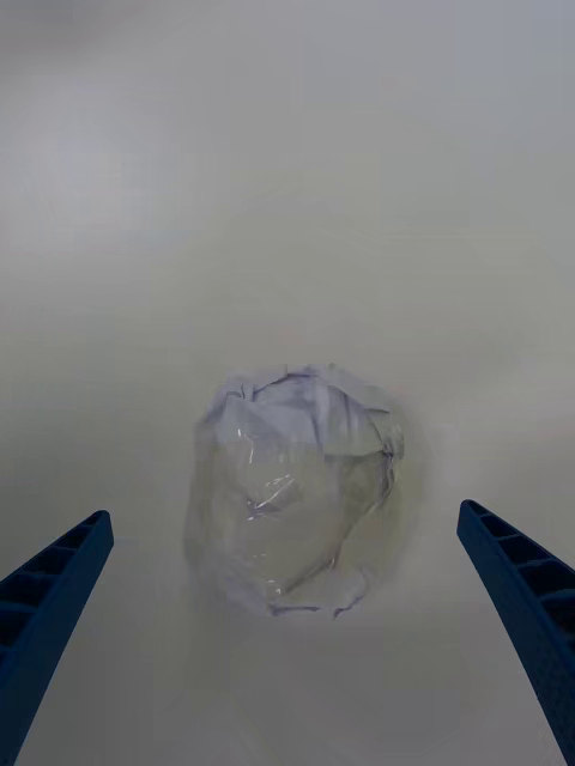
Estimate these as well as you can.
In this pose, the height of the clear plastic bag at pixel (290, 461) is 6.9 cm.
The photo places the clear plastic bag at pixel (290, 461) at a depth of 12.5 cm.
